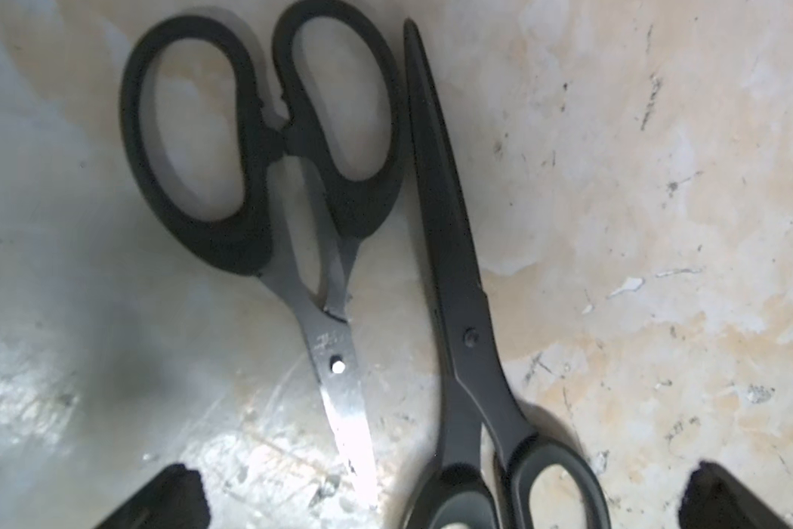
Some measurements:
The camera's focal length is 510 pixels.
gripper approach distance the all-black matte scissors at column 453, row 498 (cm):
2
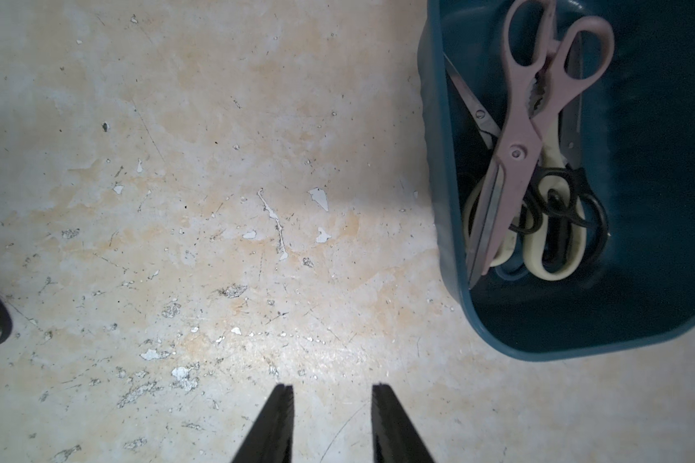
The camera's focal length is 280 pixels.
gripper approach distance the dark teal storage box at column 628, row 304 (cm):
9
